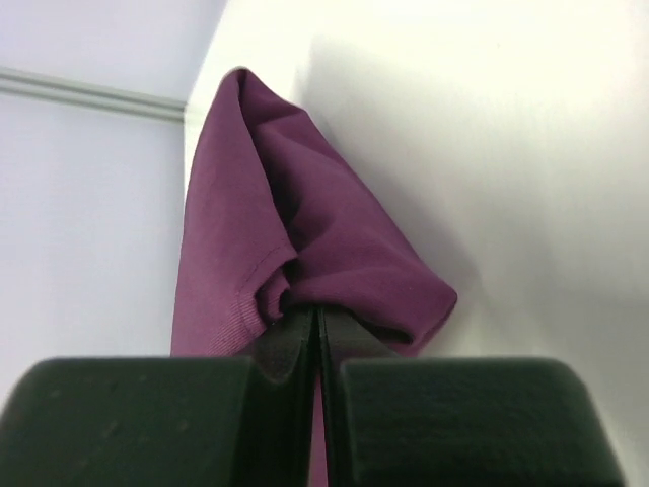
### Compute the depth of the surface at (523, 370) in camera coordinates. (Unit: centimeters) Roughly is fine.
3

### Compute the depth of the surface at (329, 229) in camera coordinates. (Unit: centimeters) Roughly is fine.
14

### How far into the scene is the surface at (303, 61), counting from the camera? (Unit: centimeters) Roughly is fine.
29

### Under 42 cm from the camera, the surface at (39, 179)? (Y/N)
N

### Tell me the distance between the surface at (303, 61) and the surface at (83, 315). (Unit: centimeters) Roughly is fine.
56

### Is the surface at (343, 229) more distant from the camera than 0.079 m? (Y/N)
Y

